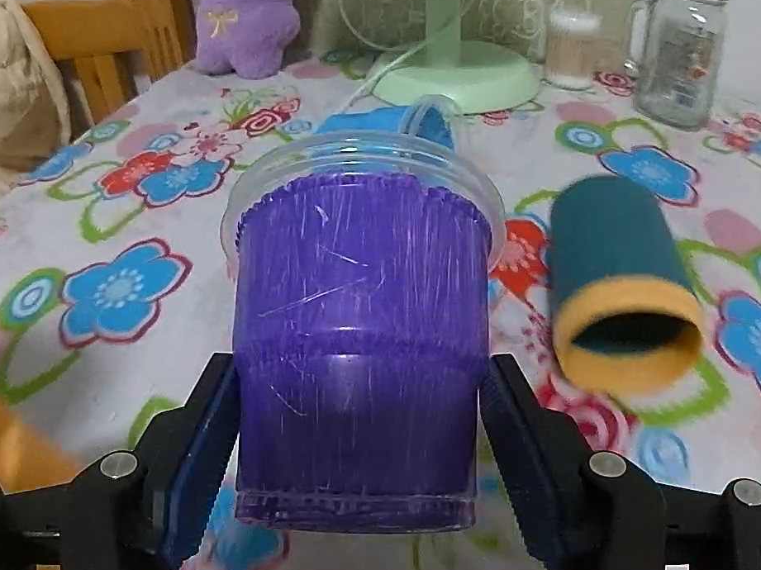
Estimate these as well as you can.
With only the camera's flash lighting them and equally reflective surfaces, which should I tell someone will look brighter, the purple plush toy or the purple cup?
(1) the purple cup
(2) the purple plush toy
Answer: 1
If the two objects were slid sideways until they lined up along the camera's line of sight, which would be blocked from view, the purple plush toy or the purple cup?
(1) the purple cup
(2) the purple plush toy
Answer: 2
